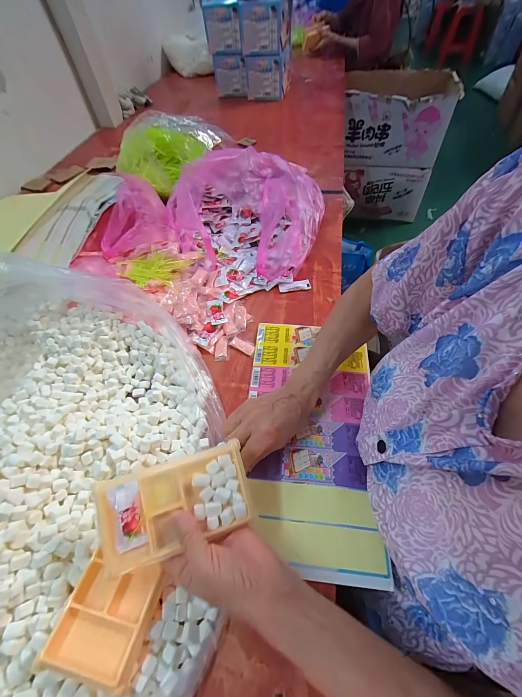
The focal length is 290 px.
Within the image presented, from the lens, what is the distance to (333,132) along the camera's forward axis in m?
1.04

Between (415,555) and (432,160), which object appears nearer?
(415,555)

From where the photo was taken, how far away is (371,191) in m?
1.75

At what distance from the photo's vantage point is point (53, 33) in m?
0.92

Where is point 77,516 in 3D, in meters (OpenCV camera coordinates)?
(-0.203, 0.185, 0.326)

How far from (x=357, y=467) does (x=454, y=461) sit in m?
0.17

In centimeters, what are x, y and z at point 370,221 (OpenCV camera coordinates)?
(69.3, -80.4, 186.2)

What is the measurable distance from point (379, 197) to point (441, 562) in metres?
1.96

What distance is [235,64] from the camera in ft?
4.12

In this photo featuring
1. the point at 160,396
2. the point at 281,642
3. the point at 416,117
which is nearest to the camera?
the point at 281,642

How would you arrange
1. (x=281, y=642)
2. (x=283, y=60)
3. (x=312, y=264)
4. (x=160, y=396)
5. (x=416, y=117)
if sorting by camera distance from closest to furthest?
1. (x=281, y=642)
2. (x=160, y=396)
3. (x=312, y=264)
4. (x=283, y=60)
5. (x=416, y=117)

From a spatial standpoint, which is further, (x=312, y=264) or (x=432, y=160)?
(x=432, y=160)

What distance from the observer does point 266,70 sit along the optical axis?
118.2cm

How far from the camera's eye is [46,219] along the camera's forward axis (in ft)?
1.88

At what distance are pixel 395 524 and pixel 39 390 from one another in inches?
18.27

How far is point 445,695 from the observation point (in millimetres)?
214

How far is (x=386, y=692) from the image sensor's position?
0.677 feet

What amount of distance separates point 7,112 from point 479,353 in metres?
1.29

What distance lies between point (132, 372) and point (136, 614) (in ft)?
0.96

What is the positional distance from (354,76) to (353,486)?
2.01 metres

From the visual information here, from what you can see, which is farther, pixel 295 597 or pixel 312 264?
pixel 312 264

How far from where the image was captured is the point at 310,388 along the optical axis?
1.224 feet

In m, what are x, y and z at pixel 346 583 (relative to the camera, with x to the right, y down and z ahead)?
(0.087, 0.240, 0.301)
